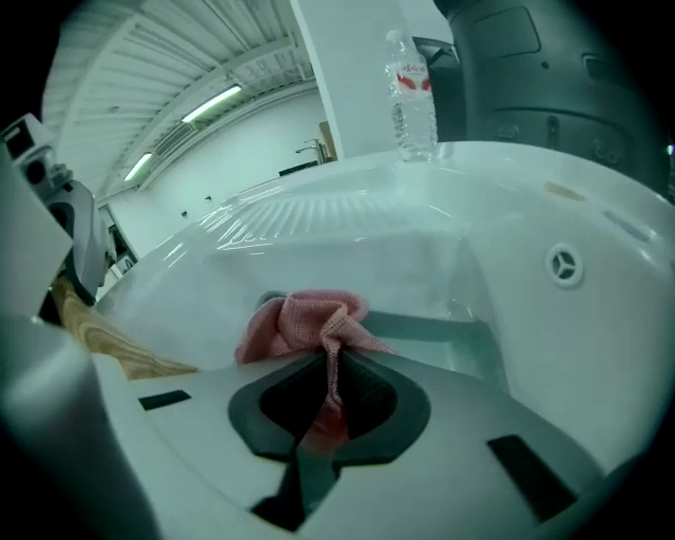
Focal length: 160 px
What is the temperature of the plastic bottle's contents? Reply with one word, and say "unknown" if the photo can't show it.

Unknown

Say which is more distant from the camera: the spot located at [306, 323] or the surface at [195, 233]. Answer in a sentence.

As for the spot located at [306, 323] and the surface at [195, 233], the farther away is the surface at [195, 233].

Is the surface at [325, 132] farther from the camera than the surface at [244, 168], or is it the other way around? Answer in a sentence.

In this photo, of the surface at [325, 132] and the surface at [244, 168], the more distant one is the surface at [244, 168].

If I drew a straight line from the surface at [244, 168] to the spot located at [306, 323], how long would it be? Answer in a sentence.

Between the surface at [244, 168] and the spot located at [306, 323], the distance is 402.3 cm.

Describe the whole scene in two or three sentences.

A gripper holds a pink cloth over a glossy white sink with a ribbed sloping area and a round drain-like fitting on its side. A clear plastic bottle with a red and white label stands on the far rim, near a large dark object. Behind it are white walls, a faucet, and a corrugated ceiling with bright strip lights.

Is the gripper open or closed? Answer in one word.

Closed

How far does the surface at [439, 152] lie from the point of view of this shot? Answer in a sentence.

The estimated depth of the surface at [439, 152] from the camera is 20.2 cm.

